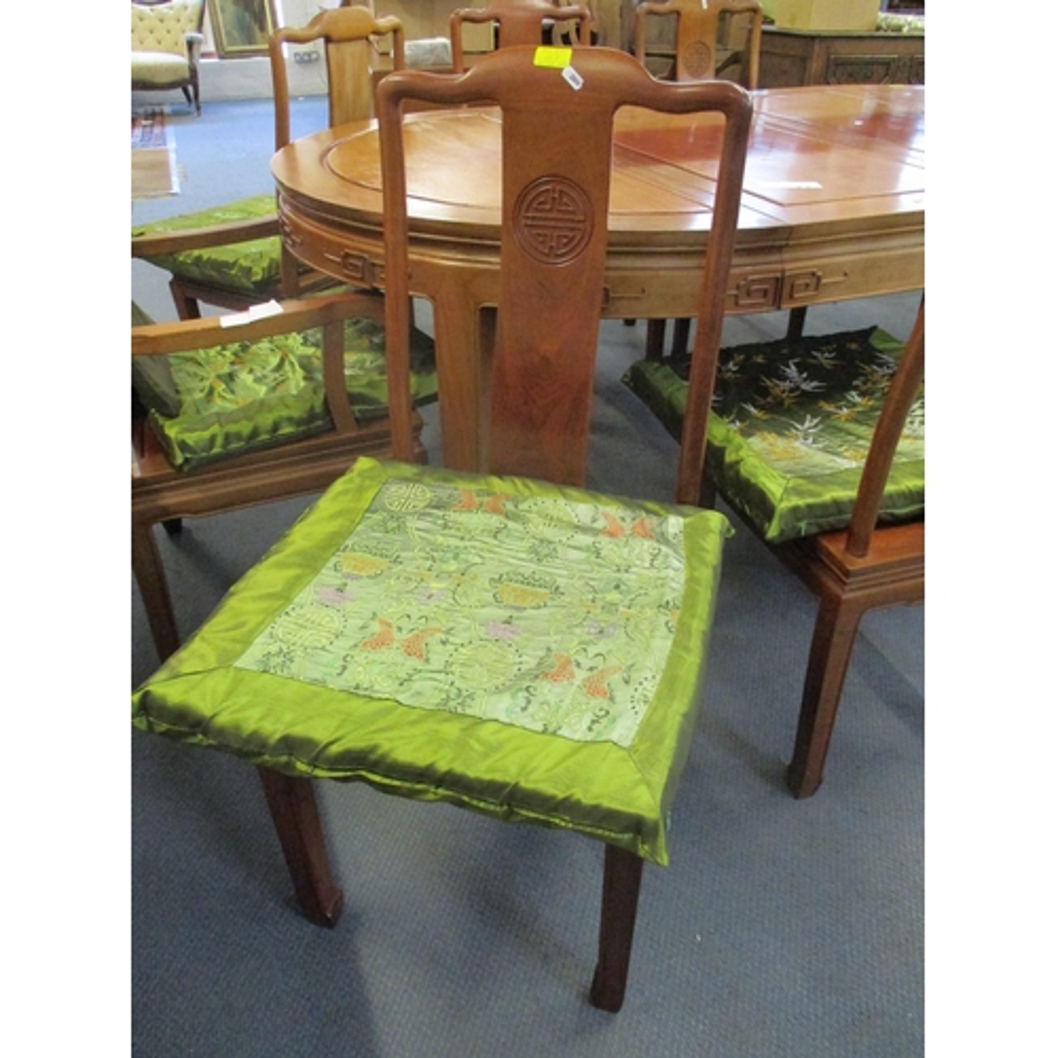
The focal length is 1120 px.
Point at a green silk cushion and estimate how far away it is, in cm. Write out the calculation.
Pixel: (464, 648)
Endpoints: (134, 695), (705, 648)
Apparent size = sqrt((705 - 134)^2 + (695 - 648)^2) = 573 px
Physical size ≈ 50.0 cm
Distance from the camera = focal length * physical size / apparent size = 1120 * 50.0 / 573 = 97.7 cm
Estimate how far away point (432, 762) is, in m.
0.89
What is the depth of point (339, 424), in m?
1.37
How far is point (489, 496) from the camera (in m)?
1.17
